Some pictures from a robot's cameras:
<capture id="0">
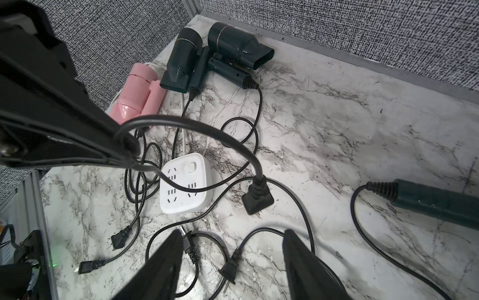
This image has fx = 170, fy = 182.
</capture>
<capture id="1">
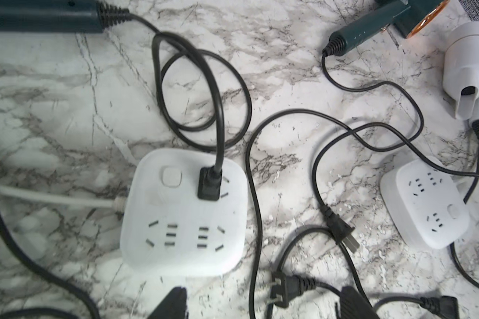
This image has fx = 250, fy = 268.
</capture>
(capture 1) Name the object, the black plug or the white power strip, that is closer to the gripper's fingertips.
The black plug.
